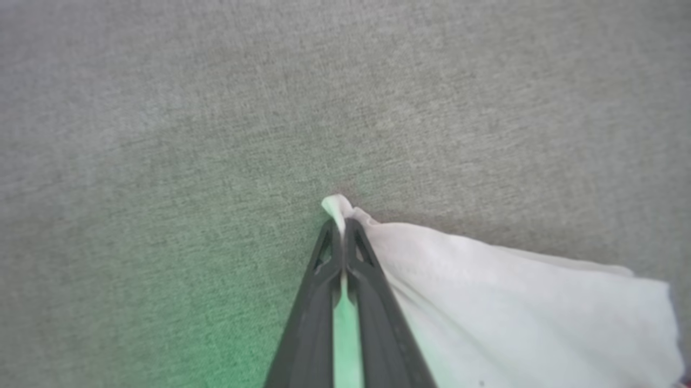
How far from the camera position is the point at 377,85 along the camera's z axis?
9.9cm

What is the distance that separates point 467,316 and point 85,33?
181 mm

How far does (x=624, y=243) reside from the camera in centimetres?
10.6

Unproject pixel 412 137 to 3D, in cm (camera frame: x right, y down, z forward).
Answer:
(2.6, -1.9, 10.1)

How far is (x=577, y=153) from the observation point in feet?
0.344

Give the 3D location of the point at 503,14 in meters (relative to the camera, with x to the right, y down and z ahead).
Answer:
(0.066, -0.071, 0.105)

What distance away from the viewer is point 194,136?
9.8 centimetres

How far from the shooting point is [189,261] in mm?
96

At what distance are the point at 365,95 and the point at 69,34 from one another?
0.118 metres

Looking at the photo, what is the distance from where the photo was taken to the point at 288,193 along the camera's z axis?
99 millimetres

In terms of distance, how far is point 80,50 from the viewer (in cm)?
9.6

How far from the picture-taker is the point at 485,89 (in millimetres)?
103

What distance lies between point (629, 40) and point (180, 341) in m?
0.225

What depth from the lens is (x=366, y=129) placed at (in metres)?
0.101

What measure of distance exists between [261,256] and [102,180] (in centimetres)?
6.6

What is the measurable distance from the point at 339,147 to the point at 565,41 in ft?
0.348

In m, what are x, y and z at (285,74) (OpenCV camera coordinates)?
(-0.022, -0.043, 0.101)

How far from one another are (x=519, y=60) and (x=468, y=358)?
0.118 meters
